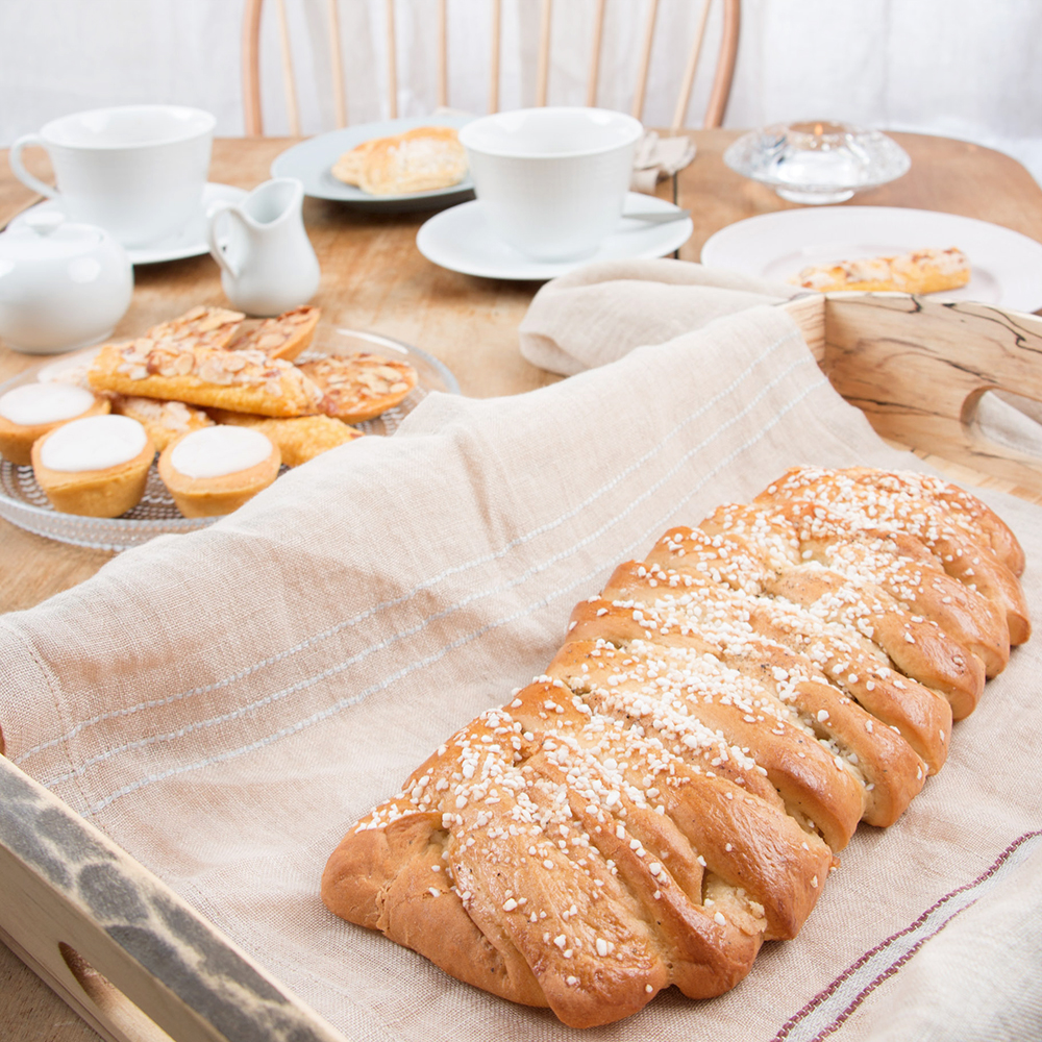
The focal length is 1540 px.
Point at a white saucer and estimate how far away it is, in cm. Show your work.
Location: (501, 261)
Opposite edges: (418, 248), (693, 229)
Size in the image = √((693 − 418)² + (248 − 229)²) = 276 px
Actual size ≈ 17.7 cm
Depth = focal length × actual size ÷ size in the image = 1540 × 17.7 ÷ 276 = 98.8 cm
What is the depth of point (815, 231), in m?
1.012
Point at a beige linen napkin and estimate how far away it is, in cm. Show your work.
Location: (631, 309)
Opposite edges: (521, 332), (804, 291)
Size in the image = √((804 − 521)² + (332 − 291)²) = 286 px
Actual size ≈ 16.2 cm
Depth = focal length × actual size ÷ size in the image = 1540 × 16.2 ÷ 286 = 87.2 cm
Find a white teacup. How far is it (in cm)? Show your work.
Location: (125, 168)
Opposite edges: (10, 166), (208, 168)
Size in the image = √((208 − 10)² + (168 − 166)²) = 198 px
Actual size ≈ 12.6 cm
Depth = focal length × actual size ÷ size in the image = 1540 × 12.6 ÷ 198 = 98.0 cm
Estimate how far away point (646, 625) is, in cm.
66.0
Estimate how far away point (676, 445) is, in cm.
78.2
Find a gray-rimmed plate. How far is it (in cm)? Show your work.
Location: (344, 141)
Opposite edges: (273, 164), (473, 182)
Size in the image = √((473 − 273)² + (182 − 164)²) = 201 px
Actual size ≈ 14.6 cm
Depth = focal length × actual size ÷ size in the image = 1540 × 14.6 ÷ 201 = 111.9 cm
